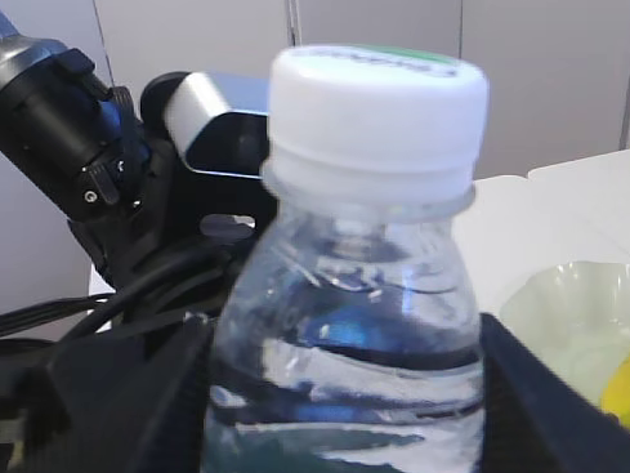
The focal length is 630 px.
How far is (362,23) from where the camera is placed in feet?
4.341

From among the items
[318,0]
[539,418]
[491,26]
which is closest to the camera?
[539,418]

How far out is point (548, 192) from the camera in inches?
35.25

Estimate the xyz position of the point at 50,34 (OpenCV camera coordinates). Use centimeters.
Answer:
(-53.7, -41.3, 130.1)

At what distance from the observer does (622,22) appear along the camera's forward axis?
1484 mm

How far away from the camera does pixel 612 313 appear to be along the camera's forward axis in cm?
62.4

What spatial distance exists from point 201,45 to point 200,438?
1.282 m

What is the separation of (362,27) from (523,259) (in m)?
0.756

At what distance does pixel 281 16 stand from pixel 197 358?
1228 millimetres

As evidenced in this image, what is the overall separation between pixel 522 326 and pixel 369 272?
20.80 inches

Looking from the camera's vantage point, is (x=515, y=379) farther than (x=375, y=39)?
No

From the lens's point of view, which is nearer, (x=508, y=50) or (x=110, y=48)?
(x=110, y=48)

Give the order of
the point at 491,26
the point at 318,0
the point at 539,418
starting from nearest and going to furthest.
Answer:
the point at 539,418 → the point at 318,0 → the point at 491,26

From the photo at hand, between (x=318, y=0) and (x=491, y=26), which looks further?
(x=491, y=26)

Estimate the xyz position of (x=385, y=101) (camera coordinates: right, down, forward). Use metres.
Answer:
(0.010, -0.018, 0.085)

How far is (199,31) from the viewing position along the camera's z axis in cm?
127.9

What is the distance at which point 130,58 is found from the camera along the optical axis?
134.0cm

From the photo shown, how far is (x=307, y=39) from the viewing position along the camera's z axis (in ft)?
4.200

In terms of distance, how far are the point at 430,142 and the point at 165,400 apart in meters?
0.050

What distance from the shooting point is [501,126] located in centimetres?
156.6

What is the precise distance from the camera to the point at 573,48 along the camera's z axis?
149.6cm

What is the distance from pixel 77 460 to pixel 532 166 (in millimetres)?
1682

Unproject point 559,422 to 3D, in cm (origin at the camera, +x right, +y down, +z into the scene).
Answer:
(3.1, 2.3, 8.0)
